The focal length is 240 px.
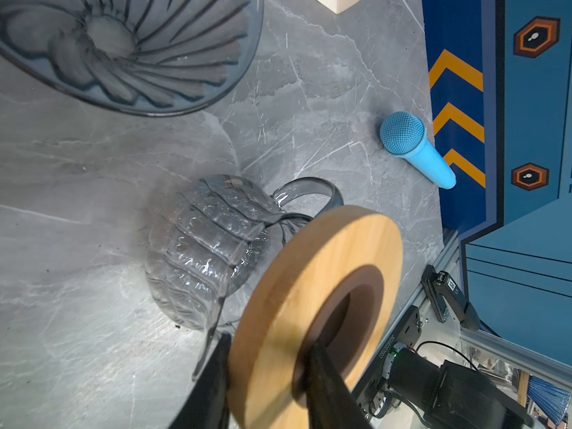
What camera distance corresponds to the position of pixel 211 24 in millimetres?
116

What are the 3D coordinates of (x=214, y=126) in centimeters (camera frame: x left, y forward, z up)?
(5.7, 18.5, 6.5)

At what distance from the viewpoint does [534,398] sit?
63.2cm

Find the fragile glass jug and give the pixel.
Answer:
[202, 252]

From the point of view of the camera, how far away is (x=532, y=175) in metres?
0.427

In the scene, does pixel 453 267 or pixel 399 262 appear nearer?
pixel 399 262

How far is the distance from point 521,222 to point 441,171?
0.715 feet

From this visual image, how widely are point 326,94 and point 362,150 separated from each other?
0.086 m

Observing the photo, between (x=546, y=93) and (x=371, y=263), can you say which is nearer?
(x=371, y=263)

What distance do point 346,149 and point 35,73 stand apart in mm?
270

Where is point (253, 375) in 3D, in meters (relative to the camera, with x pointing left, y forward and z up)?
(0.010, 0.069, -0.043)

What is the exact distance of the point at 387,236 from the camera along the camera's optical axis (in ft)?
0.340

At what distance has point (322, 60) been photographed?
0.814 feet

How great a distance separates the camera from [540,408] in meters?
0.631

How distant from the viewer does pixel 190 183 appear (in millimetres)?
178

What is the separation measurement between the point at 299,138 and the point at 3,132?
0.676 feet

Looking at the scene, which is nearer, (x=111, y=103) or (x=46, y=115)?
(x=111, y=103)

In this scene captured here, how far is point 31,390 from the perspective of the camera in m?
0.134
